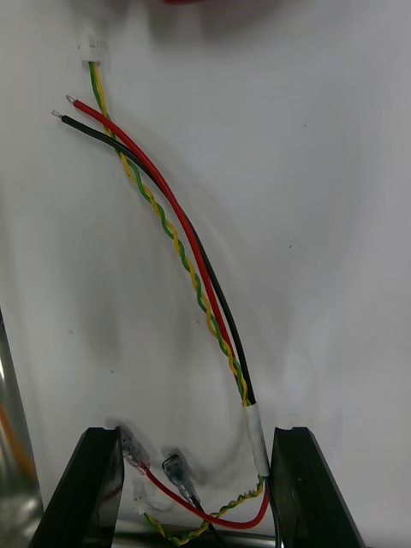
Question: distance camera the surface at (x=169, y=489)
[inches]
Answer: ~5.6 inches

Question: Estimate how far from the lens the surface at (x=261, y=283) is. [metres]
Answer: ~0.105 metres

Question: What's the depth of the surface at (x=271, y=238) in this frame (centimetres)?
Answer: ~10.0 centimetres

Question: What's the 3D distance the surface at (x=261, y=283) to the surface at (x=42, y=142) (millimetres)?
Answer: ~77 millimetres

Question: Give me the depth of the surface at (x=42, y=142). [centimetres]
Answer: ~9.6 centimetres

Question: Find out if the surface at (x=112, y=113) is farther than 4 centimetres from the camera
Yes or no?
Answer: yes

